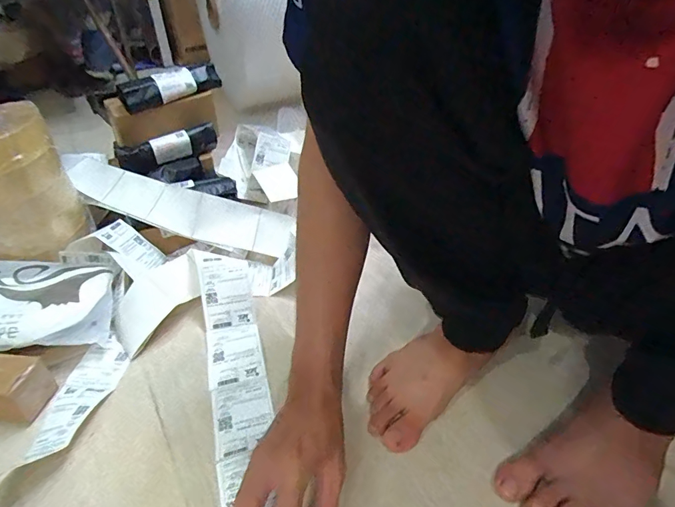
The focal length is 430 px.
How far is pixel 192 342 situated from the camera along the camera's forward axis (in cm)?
63.4

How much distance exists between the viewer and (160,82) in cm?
82.2

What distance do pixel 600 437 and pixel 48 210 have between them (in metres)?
0.822

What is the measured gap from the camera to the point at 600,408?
1.562 ft

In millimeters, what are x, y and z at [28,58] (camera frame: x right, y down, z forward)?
(-1236, -781, 1625)

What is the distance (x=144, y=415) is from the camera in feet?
1.771

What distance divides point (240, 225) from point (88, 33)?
1309 mm

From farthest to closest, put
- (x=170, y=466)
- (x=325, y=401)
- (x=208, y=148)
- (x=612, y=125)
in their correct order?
(x=208, y=148) → (x=170, y=466) → (x=325, y=401) → (x=612, y=125)

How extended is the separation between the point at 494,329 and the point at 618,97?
1.129ft

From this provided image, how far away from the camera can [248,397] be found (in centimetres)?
55.5

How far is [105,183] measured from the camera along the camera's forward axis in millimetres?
764

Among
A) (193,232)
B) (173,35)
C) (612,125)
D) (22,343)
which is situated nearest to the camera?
(612,125)

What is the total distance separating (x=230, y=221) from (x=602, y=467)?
57.7 cm

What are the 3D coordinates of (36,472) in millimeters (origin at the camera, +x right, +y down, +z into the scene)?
(-349, 254, 473)

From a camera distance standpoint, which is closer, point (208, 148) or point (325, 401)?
point (325, 401)

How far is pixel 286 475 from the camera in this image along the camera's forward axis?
1.230 feet

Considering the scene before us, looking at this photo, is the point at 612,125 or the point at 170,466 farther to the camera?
the point at 170,466

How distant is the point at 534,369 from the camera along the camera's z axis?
0.584 m

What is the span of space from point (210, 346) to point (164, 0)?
1612 millimetres

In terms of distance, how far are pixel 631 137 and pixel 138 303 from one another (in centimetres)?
63.7

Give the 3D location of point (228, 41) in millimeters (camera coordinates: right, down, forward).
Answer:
(-291, -563, 1127)

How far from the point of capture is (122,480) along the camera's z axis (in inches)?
18.55
